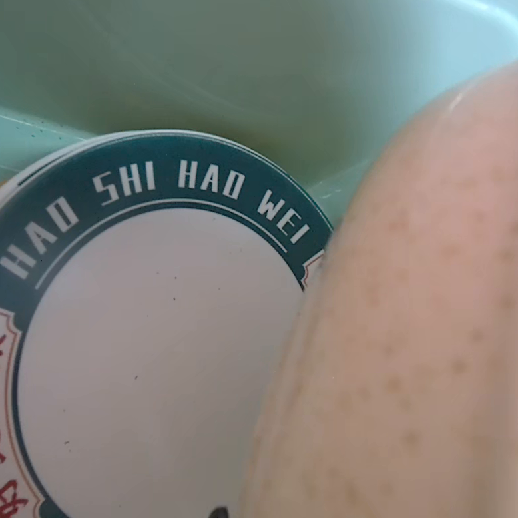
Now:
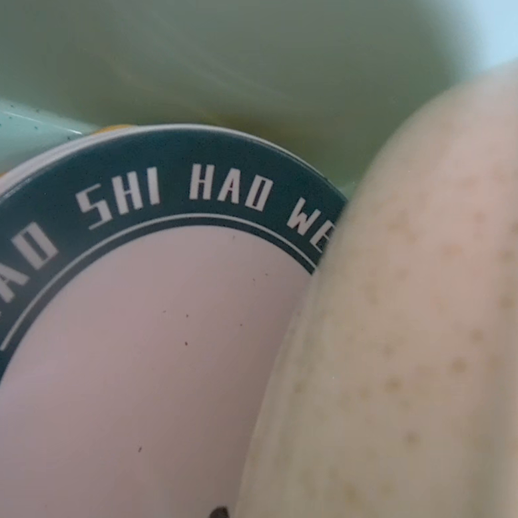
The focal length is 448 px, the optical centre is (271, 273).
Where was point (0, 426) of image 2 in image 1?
[33, 345]
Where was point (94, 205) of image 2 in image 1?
[105, 187]
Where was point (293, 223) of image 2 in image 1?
[263, 210]
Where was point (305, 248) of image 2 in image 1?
[273, 230]
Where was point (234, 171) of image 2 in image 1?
[213, 167]
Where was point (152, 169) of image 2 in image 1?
[149, 162]
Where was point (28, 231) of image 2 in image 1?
[57, 203]
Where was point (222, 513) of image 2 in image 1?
on the gripper
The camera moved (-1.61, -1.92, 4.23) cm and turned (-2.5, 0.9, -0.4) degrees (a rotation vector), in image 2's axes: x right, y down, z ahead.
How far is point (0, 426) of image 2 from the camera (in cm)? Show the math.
Same point in image 1: (33, 345)
Lens distortion: small, but non-square pixels can throw off triangulation
Estimated depth ~ 11.5 cm
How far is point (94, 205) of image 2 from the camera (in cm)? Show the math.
Same point in image 1: (105, 187)
Lens distortion: small, but non-square pixels can throw off triangulation
Estimated depth ~ 12.4 cm
